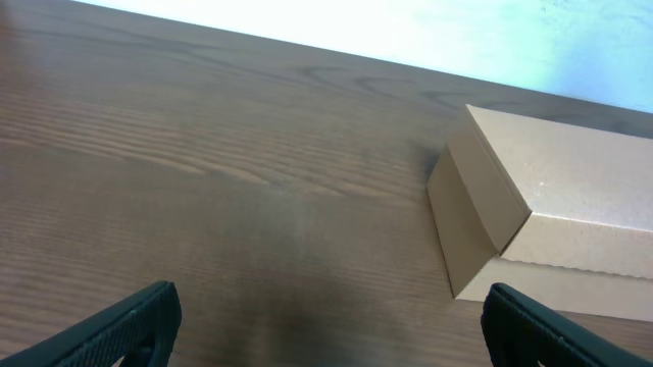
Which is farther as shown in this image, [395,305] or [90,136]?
[90,136]

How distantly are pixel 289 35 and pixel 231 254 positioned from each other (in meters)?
0.43

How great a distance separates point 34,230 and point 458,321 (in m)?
0.33

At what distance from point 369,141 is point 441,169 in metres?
0.11

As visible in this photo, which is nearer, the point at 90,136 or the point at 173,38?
the point at 90,136

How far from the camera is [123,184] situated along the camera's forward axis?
0.949 ft

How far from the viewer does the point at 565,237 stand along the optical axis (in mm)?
199

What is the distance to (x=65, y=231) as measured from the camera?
0.810 feet

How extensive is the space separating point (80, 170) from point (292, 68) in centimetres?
31.1

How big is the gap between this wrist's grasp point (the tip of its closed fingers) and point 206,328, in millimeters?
156

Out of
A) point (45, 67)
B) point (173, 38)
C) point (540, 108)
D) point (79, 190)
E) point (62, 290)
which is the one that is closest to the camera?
point (62, 290)

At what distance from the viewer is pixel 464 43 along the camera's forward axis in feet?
1.82

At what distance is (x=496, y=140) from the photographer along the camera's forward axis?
24.6 cm

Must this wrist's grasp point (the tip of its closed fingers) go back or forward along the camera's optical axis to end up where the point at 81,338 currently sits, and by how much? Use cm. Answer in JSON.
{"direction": "back", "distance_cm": 3.4}

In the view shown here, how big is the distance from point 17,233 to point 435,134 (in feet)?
1.41

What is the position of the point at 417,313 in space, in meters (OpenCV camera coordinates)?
(0.067, 0.098, 0.249)

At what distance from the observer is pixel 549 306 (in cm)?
27.0

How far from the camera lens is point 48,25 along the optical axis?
467 mm

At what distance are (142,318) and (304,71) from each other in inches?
18.43

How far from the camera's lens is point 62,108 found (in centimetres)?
34.6

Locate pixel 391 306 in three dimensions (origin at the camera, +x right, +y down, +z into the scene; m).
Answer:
(0.047, 0.092, 0.250)

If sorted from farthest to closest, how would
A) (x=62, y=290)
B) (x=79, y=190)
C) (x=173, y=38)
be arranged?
1. (x=173, y=38)
2. (x=79, y=190)
3. (x=62, y=290)

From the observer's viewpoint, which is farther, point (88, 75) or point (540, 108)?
point (540, 108)

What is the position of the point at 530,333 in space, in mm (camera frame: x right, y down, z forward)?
(45, 34, 74)

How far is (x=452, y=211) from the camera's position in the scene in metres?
0.29

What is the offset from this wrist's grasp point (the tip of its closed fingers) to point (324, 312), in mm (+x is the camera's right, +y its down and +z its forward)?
(-2, 58, 142)

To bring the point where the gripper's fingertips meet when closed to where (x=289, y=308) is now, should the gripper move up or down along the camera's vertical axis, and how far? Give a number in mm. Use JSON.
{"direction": "down", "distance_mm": 55}
